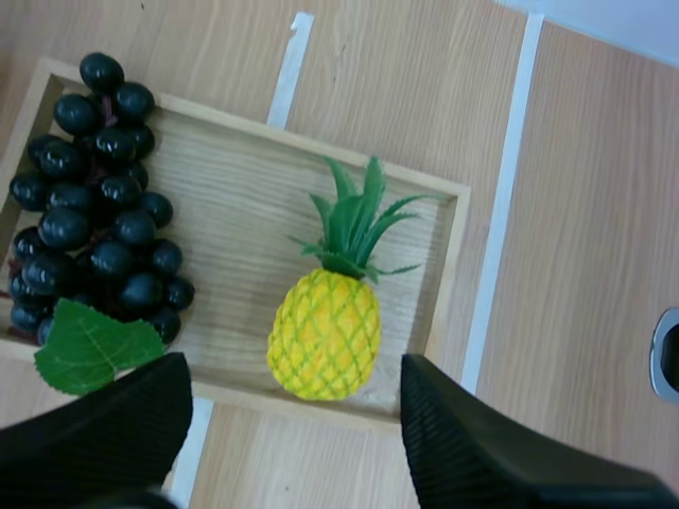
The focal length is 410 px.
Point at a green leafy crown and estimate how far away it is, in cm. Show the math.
Location: (352, 230)
Opposite edges: (346, 274), (384, 181)
Size in pixels = √((384 - 346)² + (274 - 181)²) = 100 px
Physical size ≈ 5.1 cm
Depth = focal length · physical size / size in pixels = 410 · 5.1 / 100 = 20.9 cm
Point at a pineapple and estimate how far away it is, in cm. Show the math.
Location: (324, 338)
Opposite edges: (296, 394), (384, 181)
Size in pixels = √((384 - 296)² + (394 - 181)²) = 230 px
Physical size ≈ 11.3 cm
Depth = focal length · physical size / size in pixels = 410 · 11.3 / 230 = 20.1 cm
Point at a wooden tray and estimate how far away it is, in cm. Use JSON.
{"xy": [239, 177], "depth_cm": 25.3}
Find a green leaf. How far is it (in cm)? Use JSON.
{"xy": [345, 186], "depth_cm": 21.2}
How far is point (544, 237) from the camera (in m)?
0.293
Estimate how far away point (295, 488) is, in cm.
25.2
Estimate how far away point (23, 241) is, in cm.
20.3
